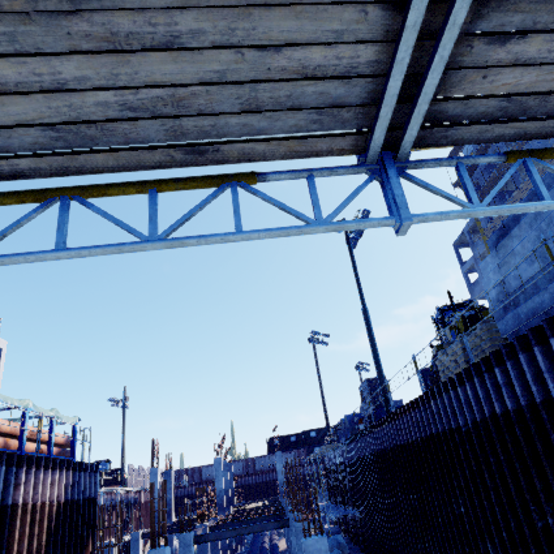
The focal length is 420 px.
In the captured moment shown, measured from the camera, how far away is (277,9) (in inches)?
71.7

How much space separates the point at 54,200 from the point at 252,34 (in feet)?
4.96

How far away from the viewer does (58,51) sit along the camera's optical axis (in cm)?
190

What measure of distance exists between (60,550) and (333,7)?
1677cm

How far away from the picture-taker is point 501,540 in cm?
928

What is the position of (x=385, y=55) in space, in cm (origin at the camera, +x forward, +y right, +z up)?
(207, 55, 111)

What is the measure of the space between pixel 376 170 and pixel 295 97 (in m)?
0.76

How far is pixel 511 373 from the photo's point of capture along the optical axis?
811 centimetres

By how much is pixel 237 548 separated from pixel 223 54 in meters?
46.4

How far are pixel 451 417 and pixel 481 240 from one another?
142 ft

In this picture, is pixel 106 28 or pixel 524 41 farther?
pixel 524 41

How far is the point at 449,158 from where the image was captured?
274cm

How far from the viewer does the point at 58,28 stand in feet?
5.93

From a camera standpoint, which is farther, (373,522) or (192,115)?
(373,522)

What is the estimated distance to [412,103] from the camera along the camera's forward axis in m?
2.36

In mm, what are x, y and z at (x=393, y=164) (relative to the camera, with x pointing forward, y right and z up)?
(2638, 754, 718)

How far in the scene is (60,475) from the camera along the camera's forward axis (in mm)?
14033

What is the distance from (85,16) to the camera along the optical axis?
1.78 metres

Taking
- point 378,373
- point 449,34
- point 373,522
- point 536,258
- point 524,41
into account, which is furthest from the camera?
point 373,522

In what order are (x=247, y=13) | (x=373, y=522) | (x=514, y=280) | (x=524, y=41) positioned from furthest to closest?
(x=373, y=522), (x=514, y=280), (x=524, y=41), (x=247, y=13)

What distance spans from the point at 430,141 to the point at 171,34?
1659mm

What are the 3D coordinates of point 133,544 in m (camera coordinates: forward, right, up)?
(27.21, -9.06, -17.14)

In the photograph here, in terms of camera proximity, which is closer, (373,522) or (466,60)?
(466,60)
